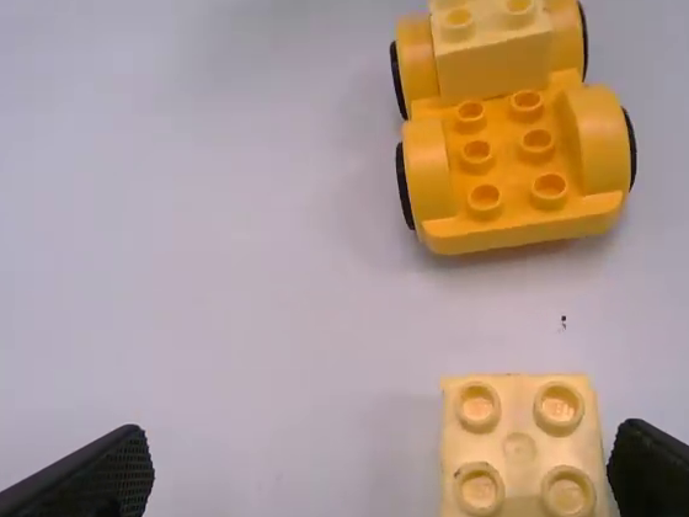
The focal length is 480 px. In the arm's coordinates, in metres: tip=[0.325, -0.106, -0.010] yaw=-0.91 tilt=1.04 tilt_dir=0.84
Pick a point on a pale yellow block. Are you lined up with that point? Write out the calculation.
Pale yellow block: pixel (495, 38)
Going straight down, the gripper lands at: (414, 472)
Error right in the image: about 0.036 m
Error up in the image: about 0.102 m
Image right, in the arm's axes = (cos(yaw), sin(yaw)) = (cos(-0.91), sin(-0.91)) = (0.614, -0.790)
Image up, in the arm's axes = (-sin(yaw), cos(yaw)) = (0.790, 0.614)
Move = error right * image right + error up * image up = 0.036 * (0.614, -0.790) + 0.102 * (0.790, 0.614) = (0.103, 0.034) m
Target = tip + move = (0.325, -0.106) + (0.103, 0.034) = (0.428, -0.072) m
Length of the move = sqrt(0.103^2 + 0.034^2) = 0.108 m
Lined up (within 0.02 m)? 0.108 >= 0.02, so no
